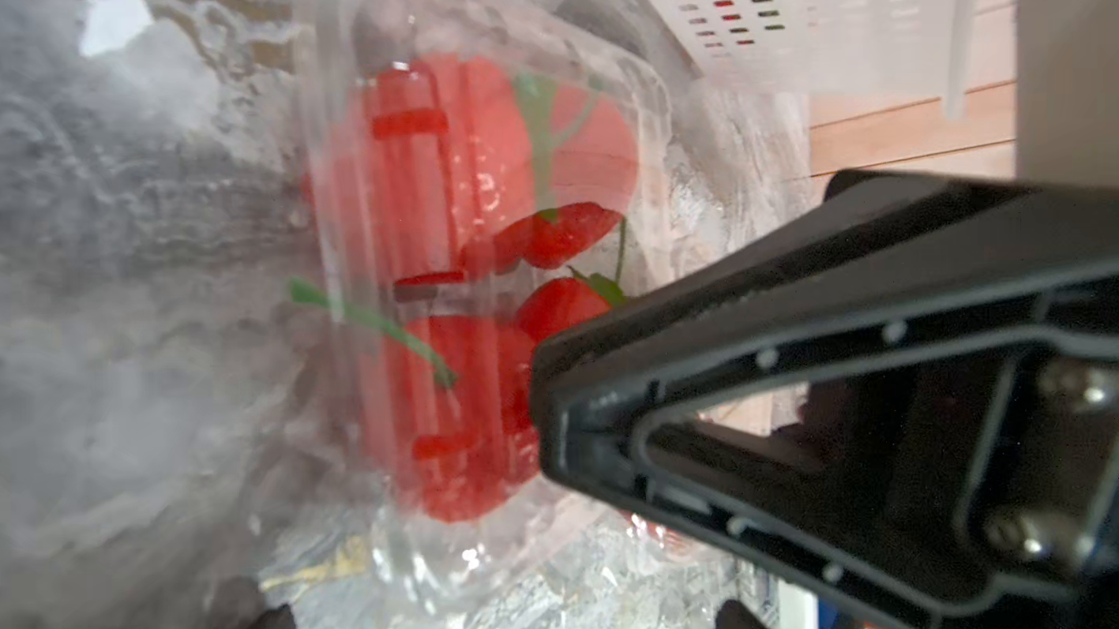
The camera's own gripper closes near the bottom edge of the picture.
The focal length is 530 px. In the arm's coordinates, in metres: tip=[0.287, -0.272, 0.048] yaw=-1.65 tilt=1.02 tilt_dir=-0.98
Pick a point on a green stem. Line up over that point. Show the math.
Green stem: pixel (303, 293)
Where the gripper would land: (386, 583)
Gap right in the image ~ -0.023 m
Gap up in the image ~ 0.057 m
Image right, in the arm's axes = (cos(yaw), sin(yaw)) = (cos(-1.65), sin(-1.65)) = (-0.079, -0.997)
Image up, in the arm's axes = (-sin(yaw), cos(yaw)) = (0.997, -0.079)
Move = gap right * image right + gap up * image up = -0.023 * (-0.079, -0.997) + 0.057 * (0.997, -0.079) = (0.059, 0.018) m
Goal = tip + move = (0.287, -0.272) + (0.059, 0.018) = (0.346, -0.254) m
Length of the move = sqrt(0.059**2 + 0.018**2) = 0.062 m
Lined up before moving (within 0.02 m)? 0.062 >= 0.02, so no
